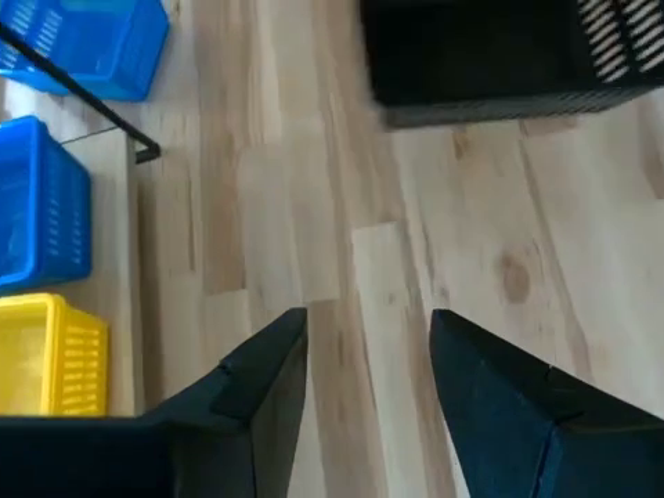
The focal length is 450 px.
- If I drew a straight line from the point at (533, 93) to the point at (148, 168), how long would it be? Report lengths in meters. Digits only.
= 0.315
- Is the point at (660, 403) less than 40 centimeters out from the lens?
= yes
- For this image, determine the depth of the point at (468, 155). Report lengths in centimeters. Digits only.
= 33.2
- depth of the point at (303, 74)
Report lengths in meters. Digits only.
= 0.381
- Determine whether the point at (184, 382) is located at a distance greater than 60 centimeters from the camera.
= no
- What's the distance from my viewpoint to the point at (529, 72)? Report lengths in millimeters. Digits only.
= 333
